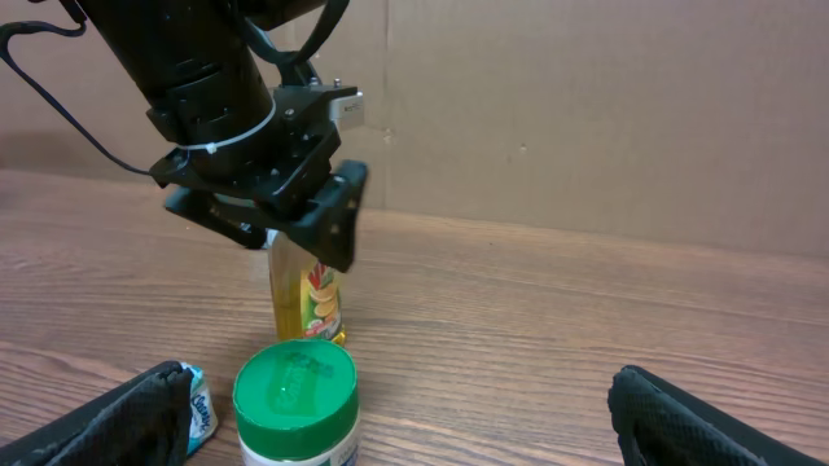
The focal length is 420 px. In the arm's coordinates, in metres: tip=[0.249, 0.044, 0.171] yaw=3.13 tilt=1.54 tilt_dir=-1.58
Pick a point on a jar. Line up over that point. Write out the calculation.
Jar: at (294, 388)
Spot straight below the gripper: below the picture
Gap right in the picture ≈ -0.057 m
Gap up in the picture ≈ 0.087 m
Picture right, in the arm's axes = (cos(yaw), sin(yaw)) = (cos(3.13), sin(3.13)) = (-1.000, 0.012)
Picture up, in the arm's axes = (-sin(yaw), cos(yaw)) = (-0.012, -1.000)
Move = gap right * picture right + gap up * picture up = -0.057 * (-1.000, 0.012) + 0.087 * (-0.012, -1.000) = (0.056, -0.088) m
New position = tip + move = (0.249, 0.044) + (0.056, -0.088) = (0.305, -0.044) m
Distance to move = sqrt(0.056^2 + (-0.088)^2) = 0.104 m
Lined up before moving (within 0.02 m)? 0.104 >= 0.02, so no
